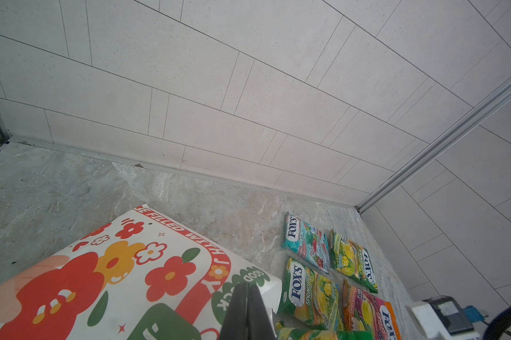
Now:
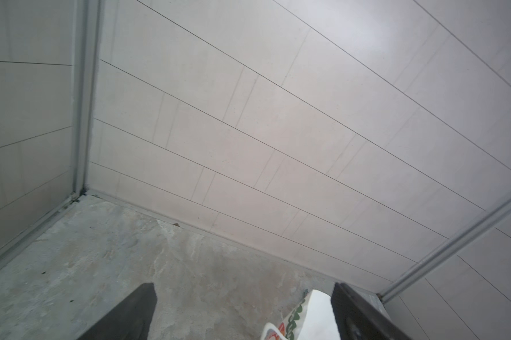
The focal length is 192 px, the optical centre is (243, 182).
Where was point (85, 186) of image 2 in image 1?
[3, 131]
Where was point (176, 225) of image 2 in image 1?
[138, 166]
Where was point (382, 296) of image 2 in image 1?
[359, 207]
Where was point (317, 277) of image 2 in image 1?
[298, 199]
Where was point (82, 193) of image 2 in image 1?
[3, 141]
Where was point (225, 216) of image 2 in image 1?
[193, 148]
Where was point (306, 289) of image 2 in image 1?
[287, 212]
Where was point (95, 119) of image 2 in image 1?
out of view
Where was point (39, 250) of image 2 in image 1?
out of view
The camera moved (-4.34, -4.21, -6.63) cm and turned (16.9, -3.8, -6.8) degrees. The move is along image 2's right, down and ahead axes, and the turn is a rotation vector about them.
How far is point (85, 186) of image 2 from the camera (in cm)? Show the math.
Same point in image 1: (3, 131)
Lens distortion: small
Corrected for the turn = (3, 131) rotated by (-16.9, 3.8, 6.8) degrees = (47, 166)
Shift in x = 47 - 85 = -38 px
Pixels from centre = 47 - 243 = -196 px
Depth = (focal length * move right - pixels from centre * move ahead) / shift = (192 * (-4.34) - (-196) * (-6.63)) / (-38) = (-833.28 - 1299.48) / (-38) = -2132.76 / (-38) = 56.1 cm
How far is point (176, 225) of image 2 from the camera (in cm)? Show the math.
Same point in image 1: (138, 166)
Lens distortion: small
Corrected for the turn = (138, 166) rotated by (-16.9, 3.8, 6.8) degrees = (152, 211)
Shift in x = 152 - 176 = -24 px
Pixels from centre = 152 - 243 = -91 px
Depth = (focal length * move right - pixels from centre * move ahead) / shift = (192 * (-4.34) - (-91) * (-6.63)) / (-24) = (-833.28 - 603.33) / (-24) = -1436.61 / (-24) = 59.9 cm
